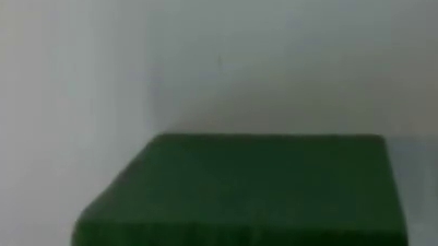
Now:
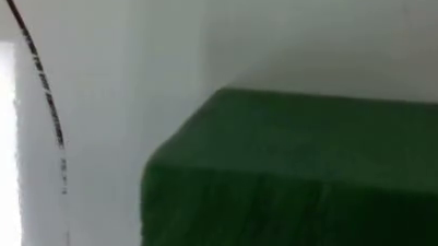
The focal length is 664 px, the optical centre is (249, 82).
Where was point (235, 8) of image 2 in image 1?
[67, 62]
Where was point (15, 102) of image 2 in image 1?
out of view
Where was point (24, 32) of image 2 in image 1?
out of view
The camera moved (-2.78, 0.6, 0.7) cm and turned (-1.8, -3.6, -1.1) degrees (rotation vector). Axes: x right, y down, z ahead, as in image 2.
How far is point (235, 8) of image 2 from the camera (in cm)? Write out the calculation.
In image 1: (67, 62)
Lens distortion: small
Without the rotation = (67, 62) rotated by (1.8, 3.6, 1.1) degrees = (112, 38)
Shift in x = 112 - 235 = -123 px
Pixels from centre = 112 - 249 = -137 px
Depth = (focal length × move right - pixels from centre × move ahead) / shift = (664 × (-2.78) - (-137) × 0.7) / (-123) = (-1845.92 - (-95.9)) / (-123) = -1750.02 / (-123) = 14.2 cm
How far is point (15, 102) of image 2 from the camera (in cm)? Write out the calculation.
In image 1: out of view, so can't triangulate
Depth by eye ≈ 16.0 cm
